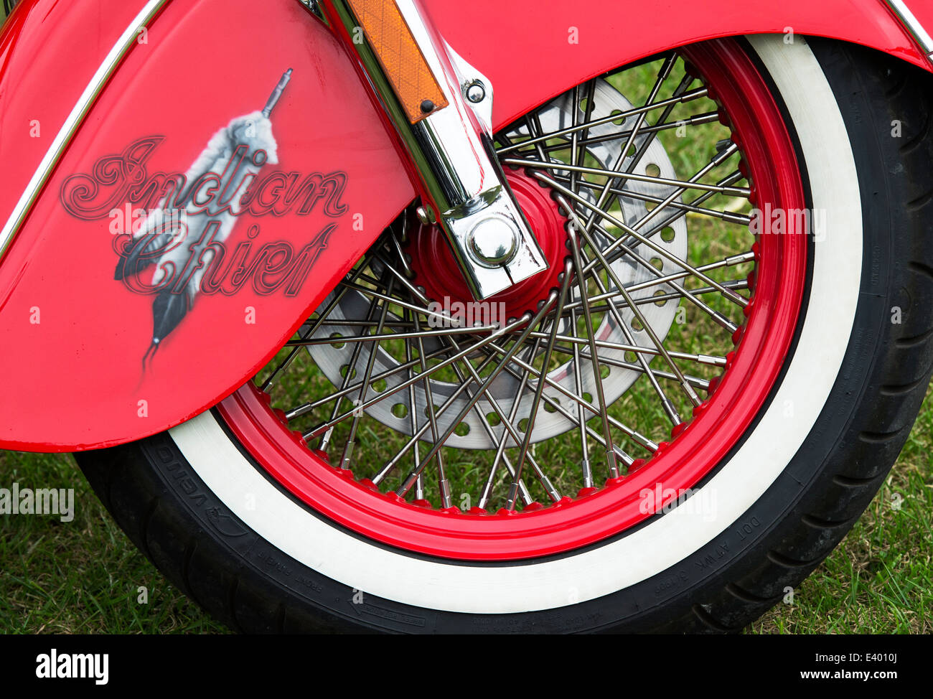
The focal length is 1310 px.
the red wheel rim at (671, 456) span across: 14.9 inches
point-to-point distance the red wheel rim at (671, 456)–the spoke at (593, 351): 3.8 inches
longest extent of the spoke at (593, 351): 7.4 inches
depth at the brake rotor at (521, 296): 37.9 inches
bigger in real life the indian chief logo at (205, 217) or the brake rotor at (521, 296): the brake rotor
